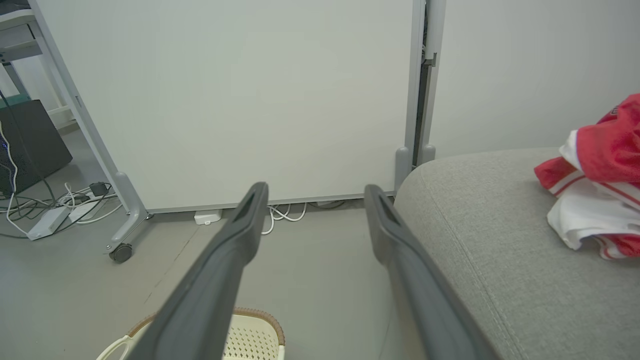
- shallower of the spot at (126, 46) and the seat at (480, 240): seat at (480, 240)
- shallower of the spot at (484, 30) and the spot at (117, 281): spot at (484, 30)
- shallower of the spot at (113, 228) and the spot at (583, 285): spot at (583, 285)
- shallower of the spot at (346, 84) and the spot at (164, 188): spot at (346, 84)
- the spot at (113, 228) to the seat at (480, 240) dist (centimeters): 124.7
